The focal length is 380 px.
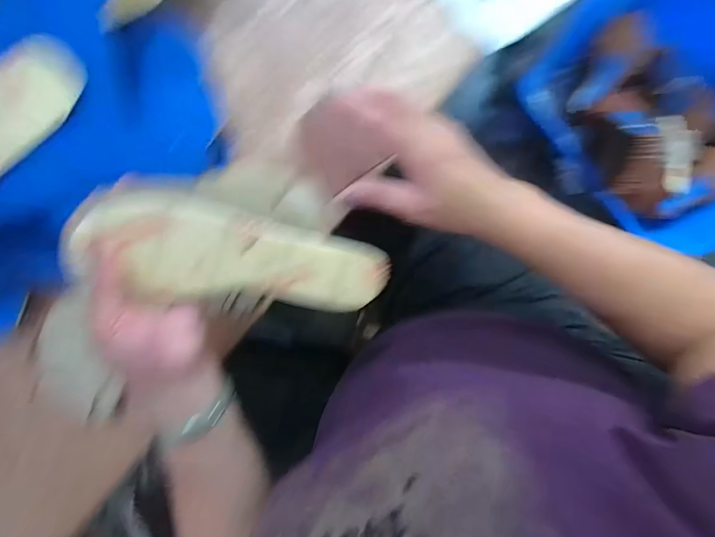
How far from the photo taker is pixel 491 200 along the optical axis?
267 mm

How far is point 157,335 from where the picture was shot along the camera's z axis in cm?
27.9

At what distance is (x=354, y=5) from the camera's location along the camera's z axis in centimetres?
36.4

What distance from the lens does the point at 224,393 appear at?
0.319 m

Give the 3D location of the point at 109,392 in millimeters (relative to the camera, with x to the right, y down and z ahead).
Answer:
(-240, 120, 364)

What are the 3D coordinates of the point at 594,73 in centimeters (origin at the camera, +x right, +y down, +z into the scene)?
(56.5, -46.4, 90.3)

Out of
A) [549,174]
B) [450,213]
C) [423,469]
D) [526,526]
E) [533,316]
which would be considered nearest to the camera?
[526,526]

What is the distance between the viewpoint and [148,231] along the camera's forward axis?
26.7 cm

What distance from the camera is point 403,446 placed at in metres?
0.211

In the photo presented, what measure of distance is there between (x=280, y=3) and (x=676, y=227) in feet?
3.433

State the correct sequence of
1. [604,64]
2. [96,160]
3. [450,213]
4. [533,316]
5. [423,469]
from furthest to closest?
[604,64], [533,316], [96,160], [450,213], [423,469]

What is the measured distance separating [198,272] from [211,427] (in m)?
0.133

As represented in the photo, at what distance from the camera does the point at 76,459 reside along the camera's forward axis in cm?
43.5

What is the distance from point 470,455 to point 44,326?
0.419 m

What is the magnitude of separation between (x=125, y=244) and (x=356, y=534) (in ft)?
0.780

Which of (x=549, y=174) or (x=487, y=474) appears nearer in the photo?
(x=487, y=474)

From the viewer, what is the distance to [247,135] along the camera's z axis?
36.0cm

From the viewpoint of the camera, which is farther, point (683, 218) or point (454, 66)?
point (683, 218)

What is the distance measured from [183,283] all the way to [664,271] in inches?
13.81

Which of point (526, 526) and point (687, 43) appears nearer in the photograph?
point (526, 526)

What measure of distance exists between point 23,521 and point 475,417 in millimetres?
559

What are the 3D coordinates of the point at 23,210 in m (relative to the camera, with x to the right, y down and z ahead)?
(-0.317, -0.055, 0.352)

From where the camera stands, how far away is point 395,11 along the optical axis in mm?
361
